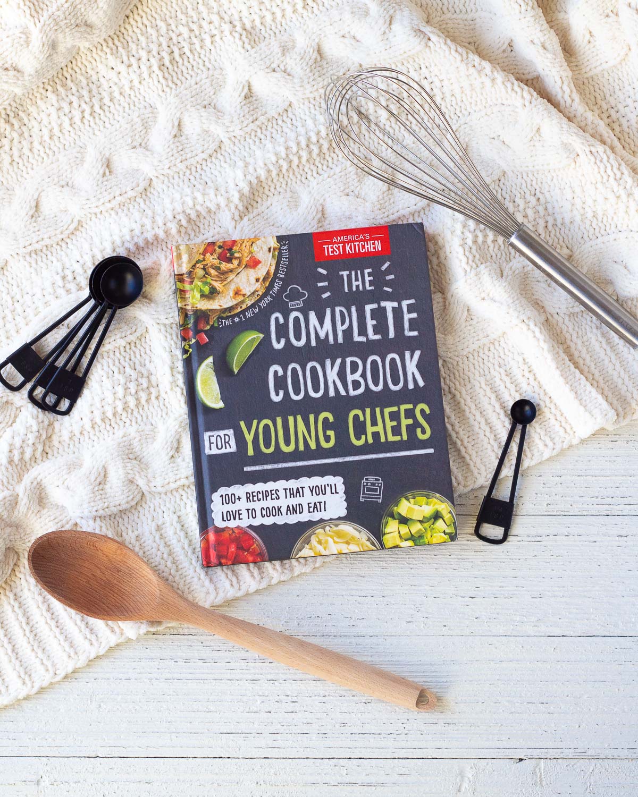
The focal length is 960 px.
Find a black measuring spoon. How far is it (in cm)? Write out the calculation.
Pixel: (114, 299)
Opposite edges: (47, 409), (133, 261)
Apparent span = √((133 - 47)² + (409 - 261)²) = 171 px
Actual span ≈ 13.4 cm
Depth = focal length × actual span / apparent span = 960 × 13.4 / 171 = 75.2 cm
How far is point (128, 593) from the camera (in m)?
0.734
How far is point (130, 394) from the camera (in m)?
0.754
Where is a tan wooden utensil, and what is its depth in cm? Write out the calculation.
Pixel: (150, 598)
Opposite edges: (28, 550), (434, 706)
Apparent span = √((434 - 28)² + (706 - 550)²) = 435 px
Actual span ≈ 33.2 cm
Depth = focal length × actual span / apparent span = 960 × 33.2 / 435 = 73.3 cm
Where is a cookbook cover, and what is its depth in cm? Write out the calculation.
Pixel: (313, 393)
Opposite edges: (296, 236), (333, 551)
Apparent span = √((333 - 296)² + (551 - 236)²) = 317 px
Actual span ≈ 24.8 cm
Depth = focal length × actual span / apparent span = 960 × 24.8 / 317 = 75.1 cm
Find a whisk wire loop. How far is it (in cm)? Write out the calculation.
Pixel: (410, 144)
Opposite edges: (335, 81), (513, 232)
Apparent span = √((513 - 335)² + (232 - 81)²) = 233 px
Actual span ≈ 19.0 cm
Depth = focal length × actual span / apparent span = 960 × 19.0 / 233 = 78.3 cm
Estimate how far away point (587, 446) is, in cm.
78.8
